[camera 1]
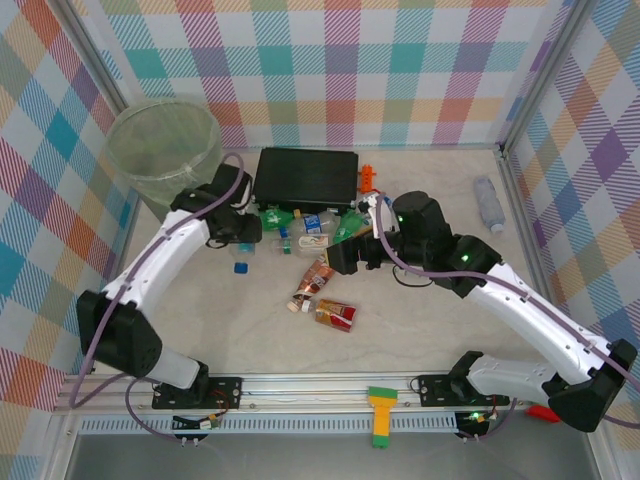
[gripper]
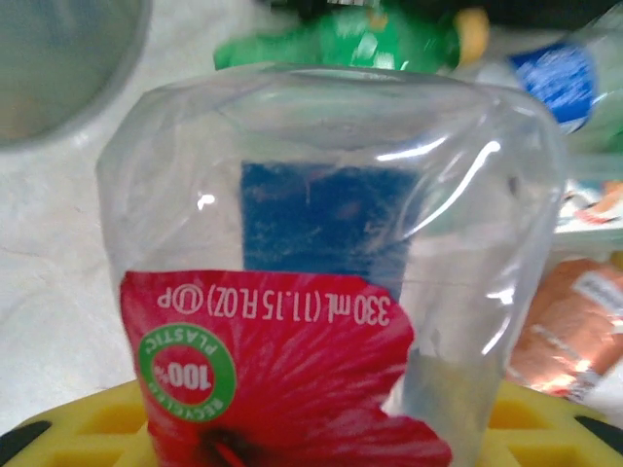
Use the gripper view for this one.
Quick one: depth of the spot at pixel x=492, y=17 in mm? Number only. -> 245
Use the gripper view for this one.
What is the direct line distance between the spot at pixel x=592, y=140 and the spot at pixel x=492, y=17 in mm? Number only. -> 106
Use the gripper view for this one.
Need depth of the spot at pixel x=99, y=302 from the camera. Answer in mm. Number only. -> 258
